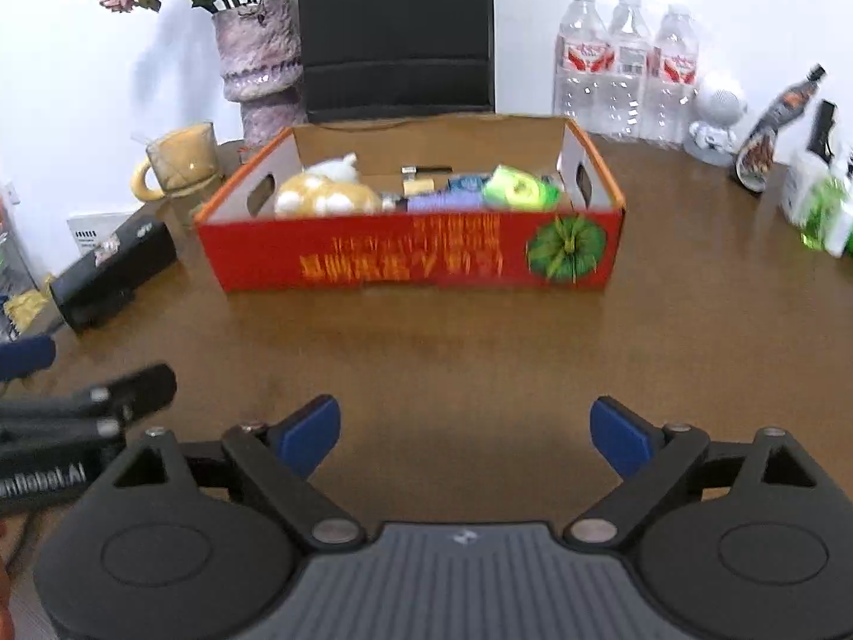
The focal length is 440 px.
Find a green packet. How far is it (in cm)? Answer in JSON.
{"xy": [517, 190], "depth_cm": 38.7}
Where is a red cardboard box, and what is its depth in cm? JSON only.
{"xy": [566, 246], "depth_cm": 30.2}
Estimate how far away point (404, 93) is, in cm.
52.0
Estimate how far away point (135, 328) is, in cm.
30.5
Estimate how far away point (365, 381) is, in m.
0.266
